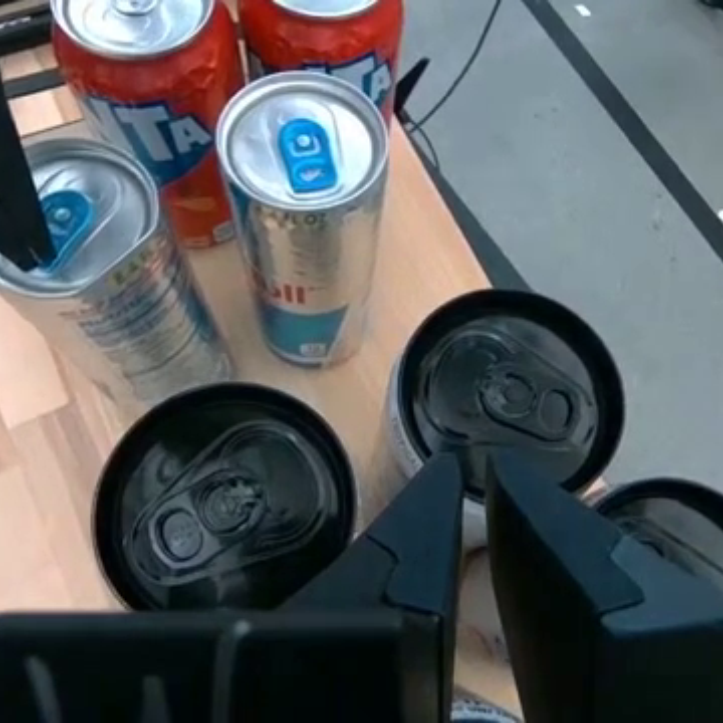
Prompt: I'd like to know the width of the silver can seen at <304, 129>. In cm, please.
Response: 4.7

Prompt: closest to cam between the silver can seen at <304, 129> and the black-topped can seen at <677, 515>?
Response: black-topped can

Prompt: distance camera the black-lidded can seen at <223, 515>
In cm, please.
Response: 13.8

